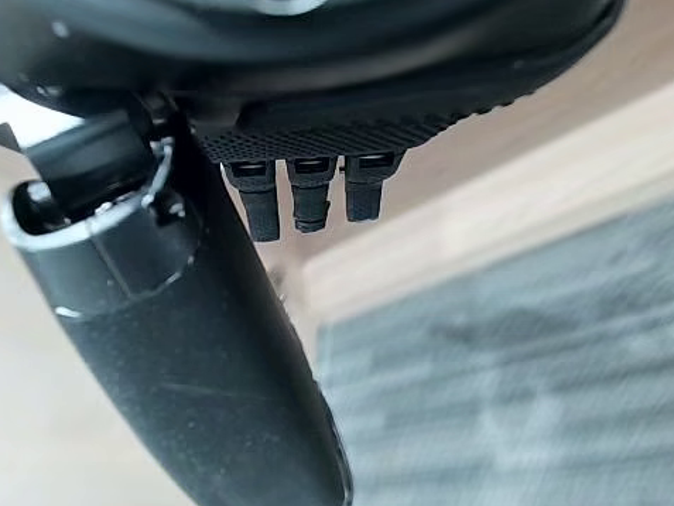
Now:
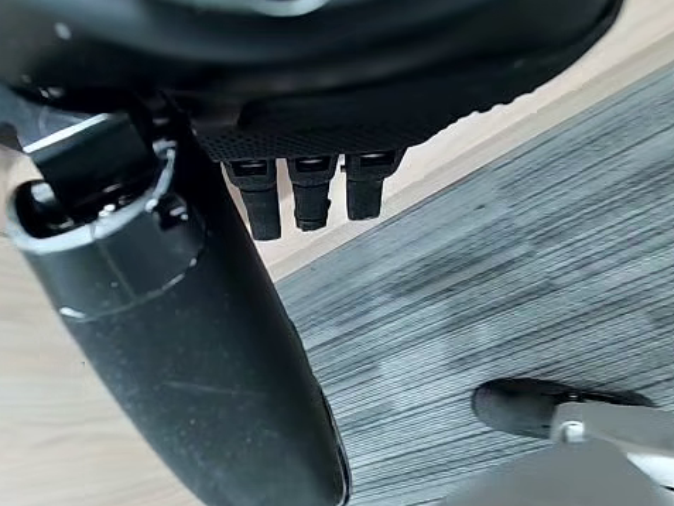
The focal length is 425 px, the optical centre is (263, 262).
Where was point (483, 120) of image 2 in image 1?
[617, 187]
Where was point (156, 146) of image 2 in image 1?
on the gripper
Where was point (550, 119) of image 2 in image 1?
out of view
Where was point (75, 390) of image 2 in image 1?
hidden
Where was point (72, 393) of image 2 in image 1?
hidden
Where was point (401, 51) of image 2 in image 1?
on the gripper
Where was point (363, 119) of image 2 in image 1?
on the gripper
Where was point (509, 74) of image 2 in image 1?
on the gripper
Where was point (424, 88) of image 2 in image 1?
on the gripper
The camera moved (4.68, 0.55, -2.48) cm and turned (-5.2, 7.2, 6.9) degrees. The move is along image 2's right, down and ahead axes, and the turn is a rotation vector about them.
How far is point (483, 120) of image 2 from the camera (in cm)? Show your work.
Match in image 1: (617, 187)
Lens distortion: small
Without the rotation = (617, 187) rotated by (5.2, -7.2, -6.9) degrees = (529, 118)
Parallax in x = 529 - 483 = 46 px
Pixels from centre = 529 - 263 = 266 px
Depth = (focal length · move right - pixels from centre · move ahead) / parallax = (425 · 4.68 - 266 · (-2.48)) / 46 = (1989 - (-659.68)) / 46 = 2648.68 / 46 = 57.6 cm
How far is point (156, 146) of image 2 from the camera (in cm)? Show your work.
Match in image 1: it moves with the camera, so can't triangulate
Estimated depth ≈ 6.0 cm
